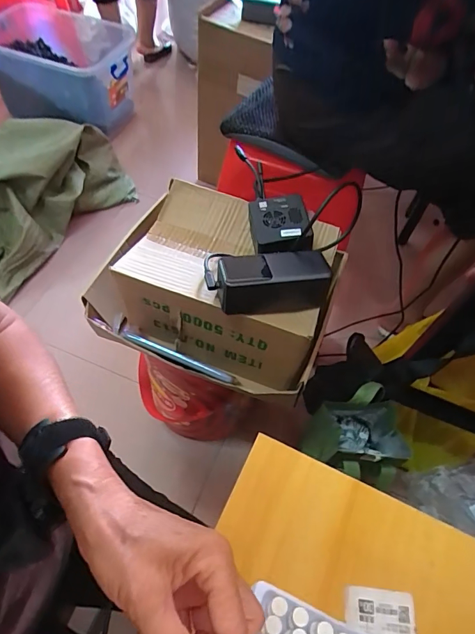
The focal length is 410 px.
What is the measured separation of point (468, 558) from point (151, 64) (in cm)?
171.3

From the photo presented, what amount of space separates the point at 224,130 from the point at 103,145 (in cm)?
60.8

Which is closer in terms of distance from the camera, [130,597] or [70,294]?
[130,597]

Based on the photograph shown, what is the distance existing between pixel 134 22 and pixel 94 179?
66.0 centimetres

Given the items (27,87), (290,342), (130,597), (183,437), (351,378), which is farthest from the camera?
(27,87)

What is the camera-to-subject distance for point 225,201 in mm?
583

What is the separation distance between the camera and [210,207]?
1.921ft

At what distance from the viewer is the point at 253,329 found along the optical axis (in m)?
0.492

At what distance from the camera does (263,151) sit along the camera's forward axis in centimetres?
70.9

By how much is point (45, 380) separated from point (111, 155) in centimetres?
108.5

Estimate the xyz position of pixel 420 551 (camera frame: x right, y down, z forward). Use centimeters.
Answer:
(16.3, 20.9, 35.6)

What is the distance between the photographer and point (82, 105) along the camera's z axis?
1.239 meters

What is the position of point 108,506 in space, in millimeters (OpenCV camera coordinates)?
(-72, 106, 226)

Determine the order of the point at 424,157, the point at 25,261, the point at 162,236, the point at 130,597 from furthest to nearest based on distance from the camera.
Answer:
the point at 25,261, the point at 424,157, the point at 162,236, the point at 130,597

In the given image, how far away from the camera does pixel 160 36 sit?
150.8 cm

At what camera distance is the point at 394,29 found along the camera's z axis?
20.59 inches

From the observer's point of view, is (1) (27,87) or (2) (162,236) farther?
(1) (27,87)

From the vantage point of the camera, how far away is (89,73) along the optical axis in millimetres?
1167

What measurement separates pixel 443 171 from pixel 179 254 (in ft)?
1.548

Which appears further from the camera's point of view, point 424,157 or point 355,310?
point 355,310

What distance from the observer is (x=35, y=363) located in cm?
31.6

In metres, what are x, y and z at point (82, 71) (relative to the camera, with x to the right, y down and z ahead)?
(-0.432, -0.683, 1.167)

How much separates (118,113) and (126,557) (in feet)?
4.394
